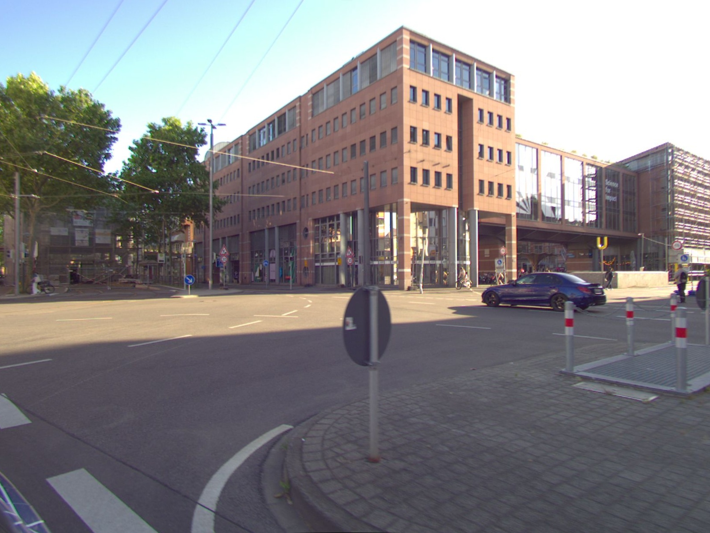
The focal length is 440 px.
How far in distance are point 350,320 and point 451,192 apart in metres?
22.2

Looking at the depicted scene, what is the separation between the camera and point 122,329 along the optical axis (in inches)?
745

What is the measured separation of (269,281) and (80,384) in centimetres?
4639

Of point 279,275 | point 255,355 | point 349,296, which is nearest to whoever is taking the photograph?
point 255,355

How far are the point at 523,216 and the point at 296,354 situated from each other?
160ft

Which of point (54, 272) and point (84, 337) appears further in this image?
point (54, 272)

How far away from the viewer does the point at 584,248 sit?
69.0 metres

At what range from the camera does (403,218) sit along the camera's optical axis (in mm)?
34520

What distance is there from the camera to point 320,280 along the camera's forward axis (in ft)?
147

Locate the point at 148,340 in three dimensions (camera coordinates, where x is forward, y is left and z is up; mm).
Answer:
(14362, 6728, -2358)

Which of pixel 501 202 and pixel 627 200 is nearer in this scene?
pixel 501 202

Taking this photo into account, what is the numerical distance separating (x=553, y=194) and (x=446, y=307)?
39931 millimetres

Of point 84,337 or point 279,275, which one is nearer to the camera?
point 84,337

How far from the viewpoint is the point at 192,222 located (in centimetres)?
4617

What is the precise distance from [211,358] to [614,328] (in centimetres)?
1232

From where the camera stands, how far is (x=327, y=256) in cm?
4384

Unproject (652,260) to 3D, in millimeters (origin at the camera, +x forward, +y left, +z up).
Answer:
(68442, -45549, 861)

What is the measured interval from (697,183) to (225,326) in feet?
272

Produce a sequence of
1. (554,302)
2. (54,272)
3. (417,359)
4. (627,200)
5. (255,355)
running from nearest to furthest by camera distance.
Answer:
1. (417,359)
2. (255,355)
3. (554,302)
4. (54,272)
5. (627,200)

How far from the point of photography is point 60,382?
8.49 meters

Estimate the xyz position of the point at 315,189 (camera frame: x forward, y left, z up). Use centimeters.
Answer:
(4482, 399, 757)

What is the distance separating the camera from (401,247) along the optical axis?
34581 mm

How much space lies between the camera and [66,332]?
62.7 ft
